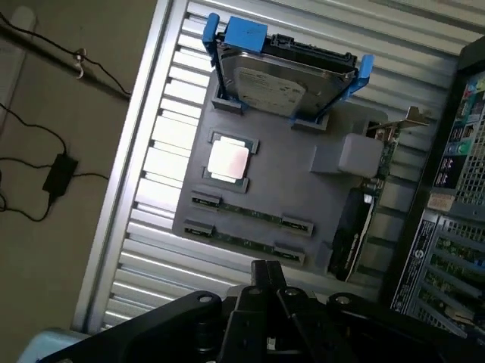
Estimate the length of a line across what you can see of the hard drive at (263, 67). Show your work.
Physical size ≈ 11.0 cm
Opposite edges: (208, 51), (351, 93)
Apparent size = √((351 - 208)² + (93 - 51)²) = 149 px
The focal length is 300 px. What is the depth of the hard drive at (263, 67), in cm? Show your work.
Distance = focal length · physical size / apparent size = 300 · 11.0 / 149 = 22.1 cm
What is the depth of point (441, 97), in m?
0.355
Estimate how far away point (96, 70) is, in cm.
120.2
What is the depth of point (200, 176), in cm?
34.6
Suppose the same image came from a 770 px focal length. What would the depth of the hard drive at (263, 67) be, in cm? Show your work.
Distance = focal length · physical size / apparent size = 770 · 11.0 / 149 = 56.8 cm
